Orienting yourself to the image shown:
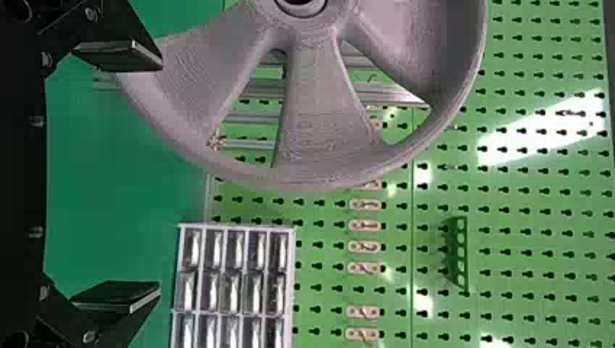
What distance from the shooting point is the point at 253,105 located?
794 millimetres

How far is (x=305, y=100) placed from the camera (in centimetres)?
23.2

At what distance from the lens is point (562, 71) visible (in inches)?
31.23

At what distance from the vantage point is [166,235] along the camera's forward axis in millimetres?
569

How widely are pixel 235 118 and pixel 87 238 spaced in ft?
0.922

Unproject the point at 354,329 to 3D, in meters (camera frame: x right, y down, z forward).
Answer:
(0.105, 0.354, 0.722)

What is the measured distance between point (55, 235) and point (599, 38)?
1202mm

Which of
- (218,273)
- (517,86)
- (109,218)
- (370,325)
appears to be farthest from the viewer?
(517,86)

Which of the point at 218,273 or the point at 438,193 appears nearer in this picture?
the point at 218,273

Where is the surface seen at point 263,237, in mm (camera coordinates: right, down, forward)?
(-88, 116, 605)

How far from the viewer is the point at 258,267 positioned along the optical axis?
592 mm

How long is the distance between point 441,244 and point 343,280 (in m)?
0.252

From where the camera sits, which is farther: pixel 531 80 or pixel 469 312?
pixel 531 80

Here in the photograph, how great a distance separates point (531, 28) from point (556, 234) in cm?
53.1

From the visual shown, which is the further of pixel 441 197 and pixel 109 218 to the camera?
pixel 441 197

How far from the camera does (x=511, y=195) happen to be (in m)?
0.757

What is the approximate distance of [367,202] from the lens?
2.488 feet

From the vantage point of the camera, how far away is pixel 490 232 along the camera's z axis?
0.747 m

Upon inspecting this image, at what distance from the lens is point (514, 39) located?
2.641 ft

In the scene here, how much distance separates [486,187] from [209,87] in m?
0.744

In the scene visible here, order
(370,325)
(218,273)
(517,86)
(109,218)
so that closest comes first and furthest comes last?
1. (109,218)
2. (218,273)
3. (370,325)
4. (517,86)

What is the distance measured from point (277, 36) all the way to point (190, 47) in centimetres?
6.4

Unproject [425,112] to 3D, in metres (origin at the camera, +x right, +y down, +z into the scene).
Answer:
(0.293, -0.163, 0.785)
